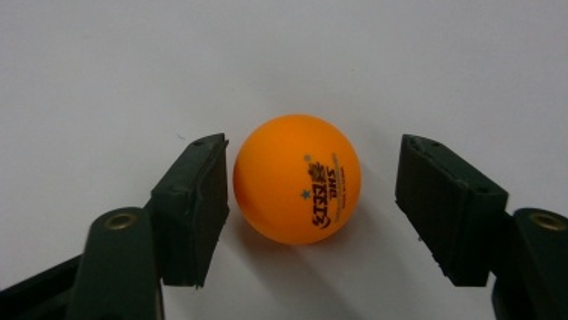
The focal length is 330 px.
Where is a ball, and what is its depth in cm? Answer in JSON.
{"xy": [296, 169], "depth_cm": 8.6}
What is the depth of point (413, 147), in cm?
8.8
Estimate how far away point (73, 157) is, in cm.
12.0
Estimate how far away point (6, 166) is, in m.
0.117
